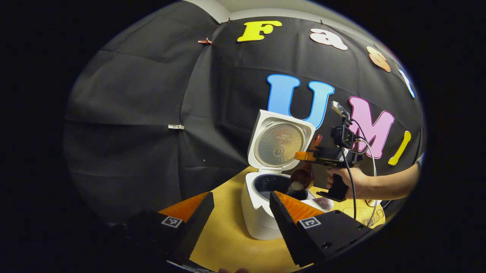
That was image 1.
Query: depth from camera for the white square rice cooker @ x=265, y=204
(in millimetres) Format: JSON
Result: {"answer_mm": 234}
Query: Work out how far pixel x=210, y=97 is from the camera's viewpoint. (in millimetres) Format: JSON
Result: {"answer_mm": 694}
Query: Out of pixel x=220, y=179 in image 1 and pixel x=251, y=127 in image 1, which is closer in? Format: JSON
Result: {"answer": "pixel x=251, y=127 in image 1"}
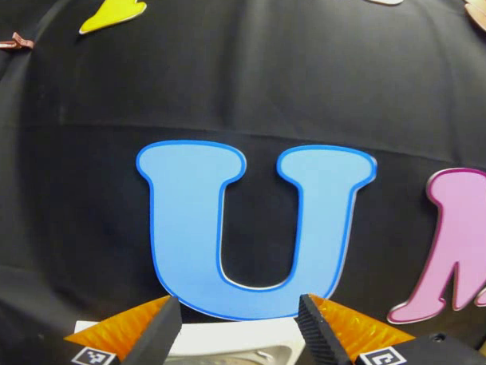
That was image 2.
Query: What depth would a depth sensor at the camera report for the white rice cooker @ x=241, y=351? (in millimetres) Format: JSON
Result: {"answer_mm": 188}
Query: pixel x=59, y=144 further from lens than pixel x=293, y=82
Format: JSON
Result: {"answer": true}
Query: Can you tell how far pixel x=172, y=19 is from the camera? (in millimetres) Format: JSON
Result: {"answer_mm": 367}
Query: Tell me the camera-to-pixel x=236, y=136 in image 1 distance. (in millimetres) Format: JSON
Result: {"answer_mm": 714}
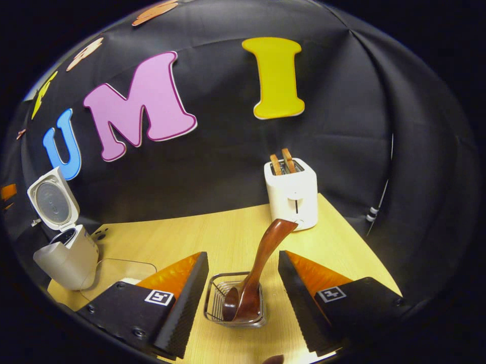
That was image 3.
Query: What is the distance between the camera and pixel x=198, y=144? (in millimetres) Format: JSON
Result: {"answer_mm": 442}
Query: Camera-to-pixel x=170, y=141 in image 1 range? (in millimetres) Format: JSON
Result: {"answer_mm": 609}
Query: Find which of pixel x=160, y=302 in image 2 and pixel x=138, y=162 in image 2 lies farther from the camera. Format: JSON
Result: {"answer": "pixel x=138, y=162 in image 2"}
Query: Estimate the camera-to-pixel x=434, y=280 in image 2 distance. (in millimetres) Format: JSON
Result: {"answer_mm": 287}
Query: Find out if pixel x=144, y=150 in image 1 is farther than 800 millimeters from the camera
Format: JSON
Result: {"answer": false}
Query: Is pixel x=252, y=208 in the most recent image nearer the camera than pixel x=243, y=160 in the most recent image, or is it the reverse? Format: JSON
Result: {"answer": "pixel x=243, y=160 in the most recent image"}
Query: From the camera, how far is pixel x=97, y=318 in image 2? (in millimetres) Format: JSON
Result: {"answer_mm": 399}
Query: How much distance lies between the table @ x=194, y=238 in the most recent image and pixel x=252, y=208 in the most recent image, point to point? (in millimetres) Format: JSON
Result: {"answer_mm": 241}
